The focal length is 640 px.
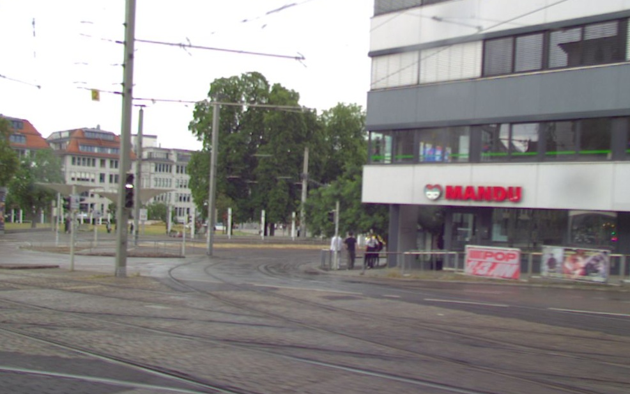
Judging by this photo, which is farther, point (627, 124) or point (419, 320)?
point (627, 124)

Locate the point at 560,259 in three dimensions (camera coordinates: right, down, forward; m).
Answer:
(7.14, 1.78, 18.62)

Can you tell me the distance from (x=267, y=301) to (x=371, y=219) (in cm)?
1991

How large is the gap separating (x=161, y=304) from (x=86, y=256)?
32499mm

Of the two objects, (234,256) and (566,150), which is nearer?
(566,150)

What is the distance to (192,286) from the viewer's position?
1708cm

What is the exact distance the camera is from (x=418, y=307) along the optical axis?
11.8 m

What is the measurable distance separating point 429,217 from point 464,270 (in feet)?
45.4

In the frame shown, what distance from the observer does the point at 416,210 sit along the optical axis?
97.5 ft

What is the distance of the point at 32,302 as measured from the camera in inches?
488

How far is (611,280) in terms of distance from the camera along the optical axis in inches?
716

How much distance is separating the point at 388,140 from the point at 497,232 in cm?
568

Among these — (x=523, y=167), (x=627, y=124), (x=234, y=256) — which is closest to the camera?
(x=627, y=124)

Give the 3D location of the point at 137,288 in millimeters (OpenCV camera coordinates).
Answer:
(-4533, 2267, 16128)

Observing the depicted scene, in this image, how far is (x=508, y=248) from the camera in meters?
19.6

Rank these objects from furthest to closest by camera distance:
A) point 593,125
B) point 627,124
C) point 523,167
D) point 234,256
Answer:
point 234,256
point 593,125
point 523,167
point 627,124

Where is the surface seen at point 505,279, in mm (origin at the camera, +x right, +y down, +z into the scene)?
(5908, 2493, 19775)

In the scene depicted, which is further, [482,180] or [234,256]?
[234,256]

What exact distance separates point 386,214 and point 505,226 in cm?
873

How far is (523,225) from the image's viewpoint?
27.9 m

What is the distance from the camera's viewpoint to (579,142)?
26590 mm

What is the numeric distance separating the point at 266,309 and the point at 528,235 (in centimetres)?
1937

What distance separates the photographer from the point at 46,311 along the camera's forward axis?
36.2 feet
